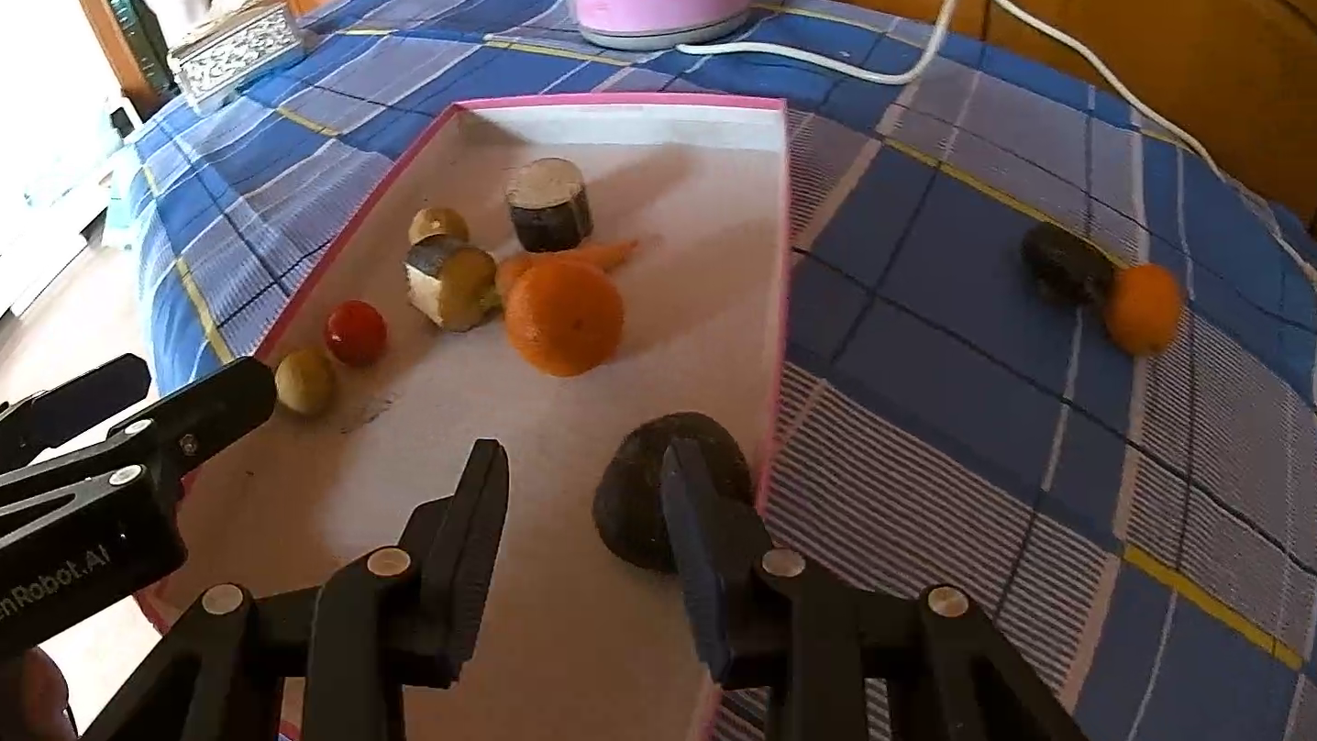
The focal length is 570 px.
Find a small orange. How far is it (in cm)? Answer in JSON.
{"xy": [562, 312], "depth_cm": 17.6}
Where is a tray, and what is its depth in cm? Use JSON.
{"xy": [568, 738], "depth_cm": 11.8}
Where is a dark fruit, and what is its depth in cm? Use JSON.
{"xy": [629, 494], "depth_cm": 14.3}
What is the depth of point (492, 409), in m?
0.195
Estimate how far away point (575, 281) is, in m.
0.180
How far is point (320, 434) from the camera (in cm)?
20.0
